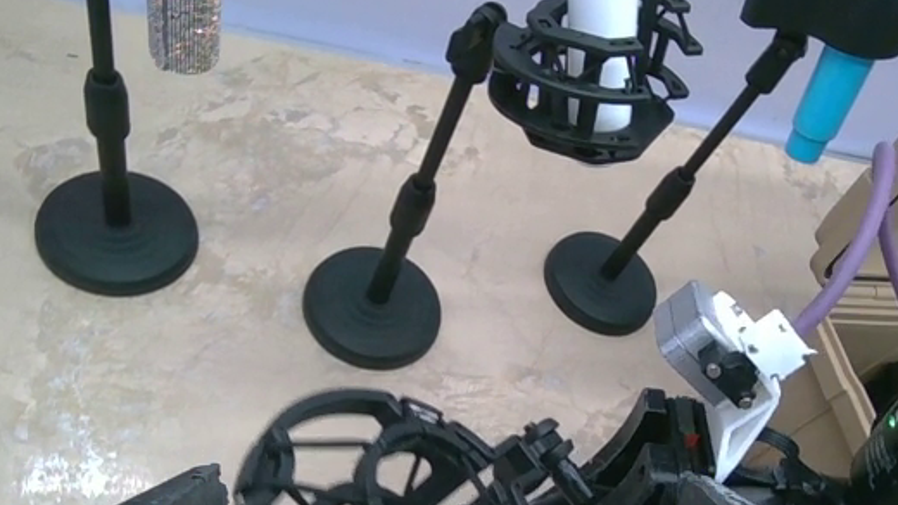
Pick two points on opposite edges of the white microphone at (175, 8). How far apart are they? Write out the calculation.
True size: about 3.8 cm
Endpoints: (147, 8), (220, 8)
Size in pixels = 220 - 147 = 73 px
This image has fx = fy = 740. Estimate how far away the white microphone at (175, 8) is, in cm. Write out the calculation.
Depth = focal length * true size / size in pixels = 740 * 3.8 / 73 = 38.5 cm
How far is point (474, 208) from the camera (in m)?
0.691
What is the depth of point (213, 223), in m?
0.588
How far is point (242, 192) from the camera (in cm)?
61.3
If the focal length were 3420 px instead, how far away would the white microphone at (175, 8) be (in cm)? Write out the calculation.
Depth = focal length * true size / size in pixels = 3420 * 3.8 / 73 = 178.0 cm
